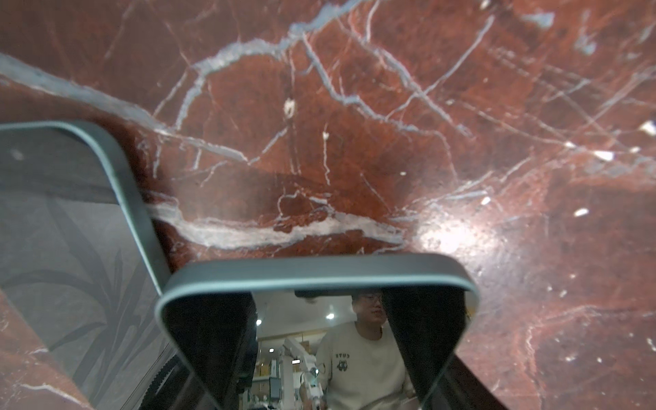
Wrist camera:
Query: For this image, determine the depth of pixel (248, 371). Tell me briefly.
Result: It's 6.7 cm away.
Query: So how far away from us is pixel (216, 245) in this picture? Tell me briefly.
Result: Approximately 8.8 cm.
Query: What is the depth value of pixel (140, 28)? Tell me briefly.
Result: Close to 6.3 cm.
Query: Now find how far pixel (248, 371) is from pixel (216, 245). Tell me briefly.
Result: Best guess: 4.2 cm.
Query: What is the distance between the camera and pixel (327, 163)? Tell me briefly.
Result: About 7.4 cm from the camera.
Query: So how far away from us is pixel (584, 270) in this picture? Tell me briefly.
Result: Roughly 8.2 cm.
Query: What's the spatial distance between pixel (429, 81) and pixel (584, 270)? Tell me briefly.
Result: 8.5 cm or so.
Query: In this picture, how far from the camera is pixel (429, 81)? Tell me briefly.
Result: I'd say 6.3 cm.
